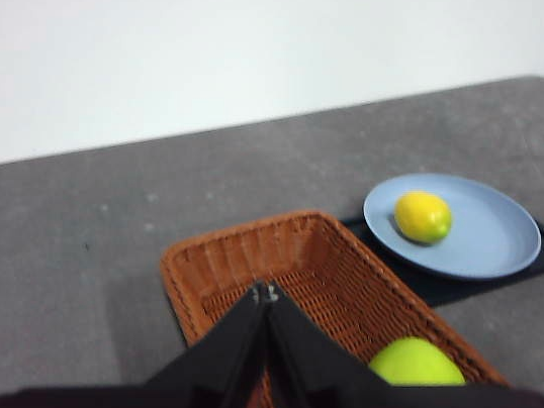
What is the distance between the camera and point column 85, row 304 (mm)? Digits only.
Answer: 483
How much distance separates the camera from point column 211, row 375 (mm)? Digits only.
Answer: 81
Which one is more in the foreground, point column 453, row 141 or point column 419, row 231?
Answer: point column 419, row 231
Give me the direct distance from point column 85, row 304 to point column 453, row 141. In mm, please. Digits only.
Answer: 644
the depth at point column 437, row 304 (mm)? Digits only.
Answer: 479
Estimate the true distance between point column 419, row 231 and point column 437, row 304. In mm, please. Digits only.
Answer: 94
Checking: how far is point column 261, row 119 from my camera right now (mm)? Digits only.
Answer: 891
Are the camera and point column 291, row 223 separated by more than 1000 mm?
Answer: no
